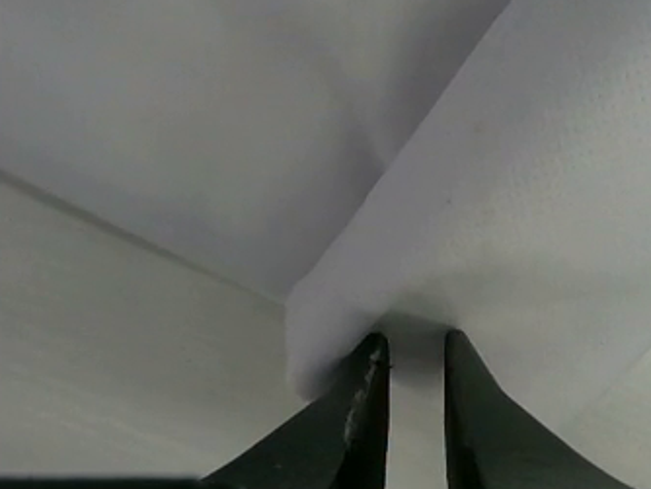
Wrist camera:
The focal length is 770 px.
1. More than 350 mm between the camera and the point at (521, 304)?
no
2. is the point at (36, 26) more distant from the lens than the point at (215, 363)
no
3. How far does the point at (279, 363) lie from the point of view of this shot? [millimetres] Use a full sentence.
The z-distance from the camera to the point at (279, 363) is 175 mm.
4. Work out how far the point at (269, 291) is from the camera's viewpoint. [millimetres] Use a full sentence.
The camera sees the point at (269, 291) at a depth of 166 mm.
